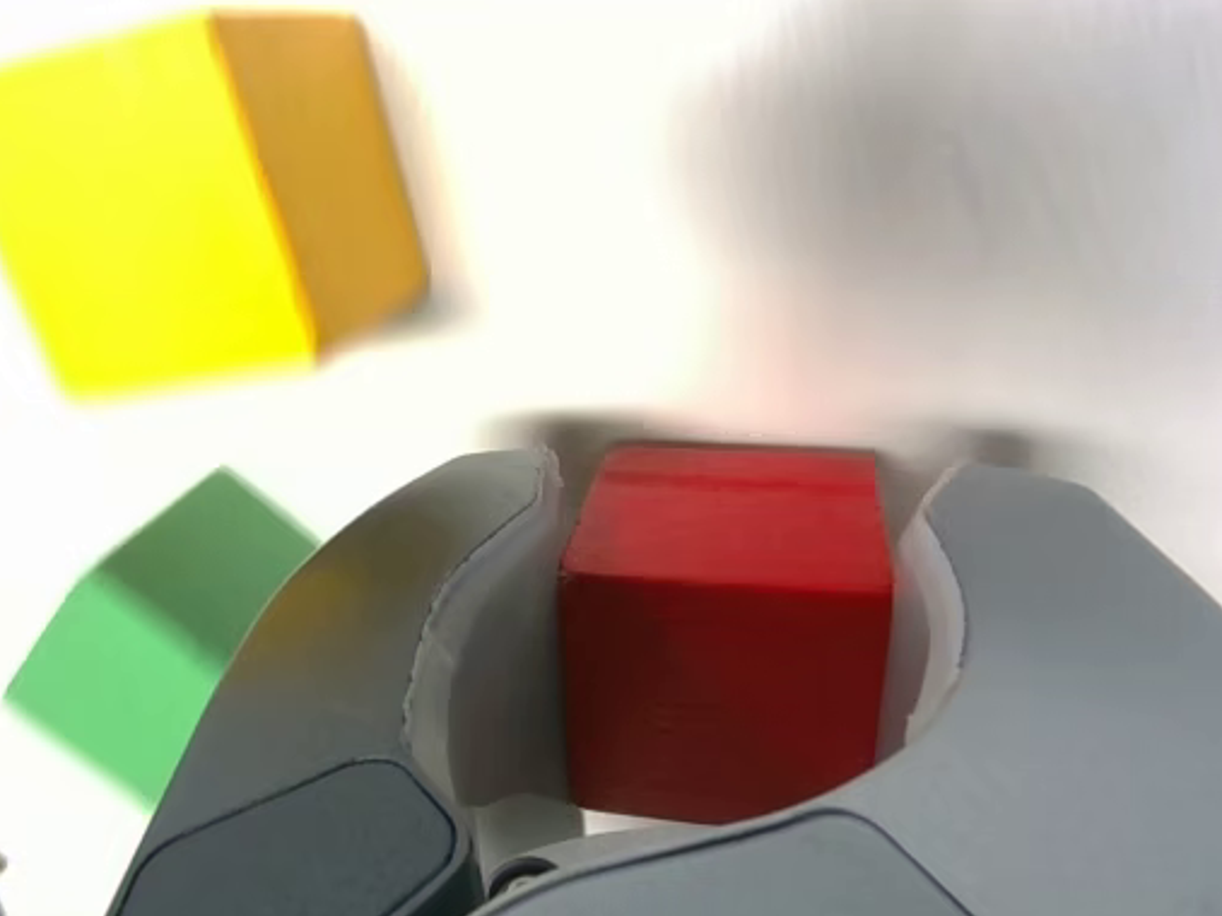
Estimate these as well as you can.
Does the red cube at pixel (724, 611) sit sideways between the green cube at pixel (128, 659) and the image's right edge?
yes

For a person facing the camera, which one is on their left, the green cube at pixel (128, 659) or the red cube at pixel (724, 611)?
the red cube

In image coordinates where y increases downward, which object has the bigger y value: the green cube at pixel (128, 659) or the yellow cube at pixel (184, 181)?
the green cube

